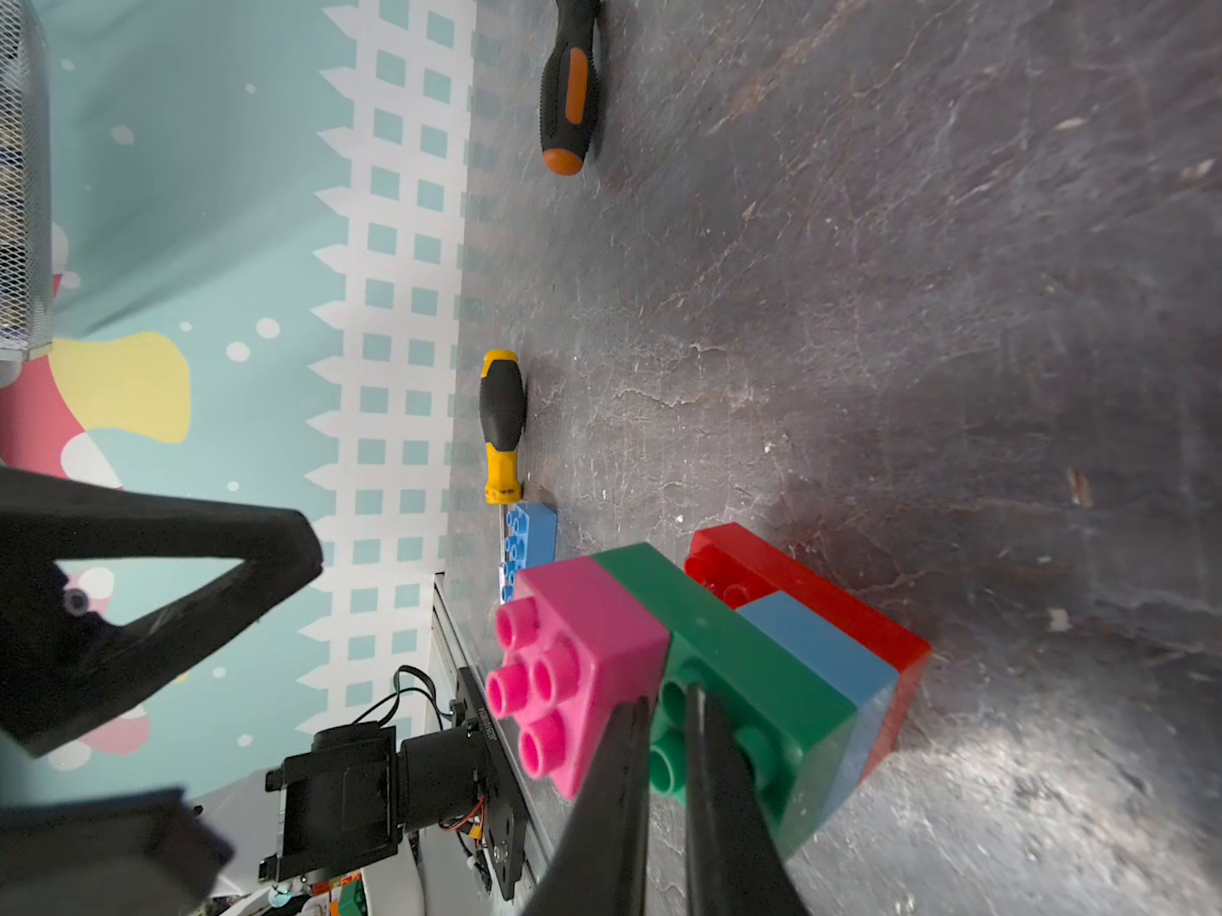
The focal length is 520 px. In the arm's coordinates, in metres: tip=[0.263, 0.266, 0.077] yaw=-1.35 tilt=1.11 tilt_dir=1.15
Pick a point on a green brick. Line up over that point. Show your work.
Green brick: at (788, 712)
Where the gripper would land: (665, 744)
Error right in the image ≈ 0.021 m
Error up in the image ≈ 0.010 m
Image right, in the arm's axes = (cos(yaw), sin(yaw)) = (cos(-1.35), sin(-1.35)) = (0.219, -0.976)
Image up, in the arm's axes = (-sin(yaw), cos(yaw)) = (0.976, 0.219)
Move = error right × image right + error up × image up = 0.021 × (0.219, -0.976) + 0.010 × (0.976, 0.219) = (0.014, -0.018) m
Goal = tip + move = (0.263, 0.266) + (0.014, -0.018) = (0.277, 0.248) m
Distance to move = √(0.014² + (-0.018)²) = 0.023 m
Lined up already (within 0.02 m)? 0.023 ≥ 0.02, so no
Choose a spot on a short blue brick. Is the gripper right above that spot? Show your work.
Short blue brick: at (813, 642)
Where the gripper would land: (665, 744)
Error right in the image ≈ 0.007 m
Error up in the image ≈ 0.015 m
Image right, in the arm's axes = (cos(yaw), sin(yaw)) = (cos(-1.35), sin(-1.35)) = (0.219, -0.976)
Image up, in the arm's axes = (-sin(yaw), cos(yaw)) = (0.976, 0.219)
Move = error right × image right + error up × image up = 0.007 × (0.219, -0.976) + 0.015 × (0.976, 0.219) = (0.016, -0.004) m
Goal = tip + move = (0.263, 0.266) + (0.016, -0.004) = (0.279, 0.262) m
Distance to move = √(0.016² + (-0.004)²) = 0.016 m
Lined up (within 0.02 m)? 0.016 < 0.02, so yes
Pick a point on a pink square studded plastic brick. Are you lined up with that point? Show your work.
Pink square studded plastic brick: at (582, 642)
Where the gripper would land: (665, 744)
Error right in the image ≈ -0.002 m
Error up in the image ≈ 0.019 m
Image right, in the arm's axes = (cos(yaw), sin(yaw)) = (cos(-1.35), sin(-1.35)) = (0.219, -0.976)
Image up, in the arm's axes = (-sin(yaw), cos(yaw)) = (0.976, 0.219)
Move = error right × image right + error up × image up = -0.002 × (0.219, -0.976) + 0.019 × (0.976, 0.219) = (0.018, 0.006) m
Goal = tip + move = (0.263, 0.266) + (0.018, 0.006) = (0.281, 0.272) m
Distance to move = √(0.018² + 0.006²) = 0.019 m
Lined up (within 0.02 m)? 0.019 < 0.02, so yes
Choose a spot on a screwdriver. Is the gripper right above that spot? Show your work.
Screwdriver: at (571, 85)
Where the gripper would land: (665, 744)
Error right in the image ≈ -0.166 m
Error up in the image ≈ 0.253 m
Image right, in the arm's axes = (cos(yaw), sin(yaw)) = (cos(-1.35), sin(-1.35)) = (0.219, -0.976)
Image up, in the arm's axes = (-sin(yaw), cos(yaw)) = (0.976, 0.219)
Move = error right × image right + error up × image up = -0.166 × (0.219, -0.976) + 0.253 × (0.976, 0.219) = (0.211, 0.217) m
Goal = tip + move = (0.263, 0.266) + (0.211, 0.217) = (0.474, 0.483) m
Distance to move = √(0.211² + 0.217²) = 0.303 m
Lined up (within 0.02 m)? 0.303 ≥ 0.02, so no
